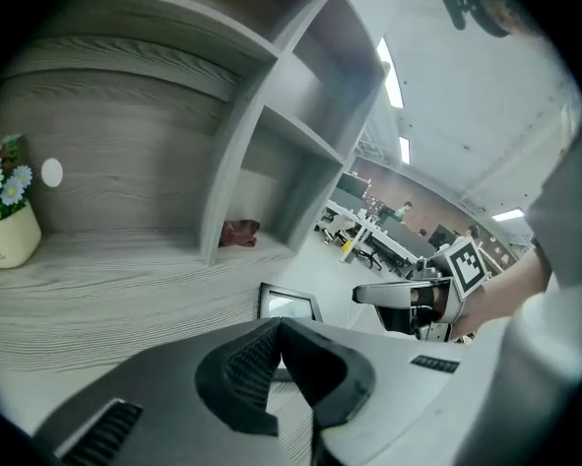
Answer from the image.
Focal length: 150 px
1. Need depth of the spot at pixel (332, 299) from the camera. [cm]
approx. 31.3 cm
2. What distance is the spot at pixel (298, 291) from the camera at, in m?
approx. 0.297 m
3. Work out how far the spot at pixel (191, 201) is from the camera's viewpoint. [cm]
approx. 28.0 cm
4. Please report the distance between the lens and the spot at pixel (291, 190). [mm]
approx. 452 mm
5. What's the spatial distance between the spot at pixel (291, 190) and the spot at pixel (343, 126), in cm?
approx. 23.2 cm
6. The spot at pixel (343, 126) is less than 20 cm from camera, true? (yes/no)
no
